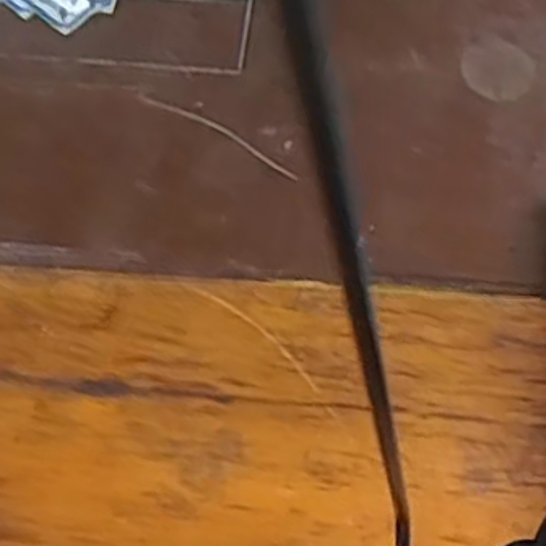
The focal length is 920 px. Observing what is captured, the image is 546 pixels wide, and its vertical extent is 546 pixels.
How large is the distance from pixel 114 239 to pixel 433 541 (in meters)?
0.345

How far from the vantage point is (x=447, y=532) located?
60.0 centimetres

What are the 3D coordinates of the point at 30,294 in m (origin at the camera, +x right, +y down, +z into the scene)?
(-0.179, 0.018, 0.720)

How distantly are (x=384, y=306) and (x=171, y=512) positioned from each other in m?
0.211

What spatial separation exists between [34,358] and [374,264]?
258mm

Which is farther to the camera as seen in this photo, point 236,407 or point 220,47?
point 220,47

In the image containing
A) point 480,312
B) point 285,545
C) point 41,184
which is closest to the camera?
point 285,545

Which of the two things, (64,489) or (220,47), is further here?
(220,47)

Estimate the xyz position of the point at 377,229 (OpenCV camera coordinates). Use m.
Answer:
(0.081, -0.033, 0.710)

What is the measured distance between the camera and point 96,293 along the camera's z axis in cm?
71.4

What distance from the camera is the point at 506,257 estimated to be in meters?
0.702

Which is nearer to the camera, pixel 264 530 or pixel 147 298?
pixel 264 530

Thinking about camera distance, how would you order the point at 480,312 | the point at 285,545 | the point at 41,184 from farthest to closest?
the point at 41,184, the point at 480,312, the point at 285,545

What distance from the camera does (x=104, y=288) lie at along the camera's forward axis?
717mm

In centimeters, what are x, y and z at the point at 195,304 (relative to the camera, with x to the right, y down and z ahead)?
(-5.6, 2.5, 70.4)

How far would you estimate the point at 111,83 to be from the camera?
0.824 metres

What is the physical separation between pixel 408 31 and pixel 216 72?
171mm

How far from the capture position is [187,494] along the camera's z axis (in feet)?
2.072

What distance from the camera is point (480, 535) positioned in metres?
0.596

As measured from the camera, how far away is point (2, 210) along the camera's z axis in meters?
0.763

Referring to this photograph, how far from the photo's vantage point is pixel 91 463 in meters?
0.651

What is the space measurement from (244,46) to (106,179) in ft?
0.522

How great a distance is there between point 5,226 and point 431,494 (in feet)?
1.280
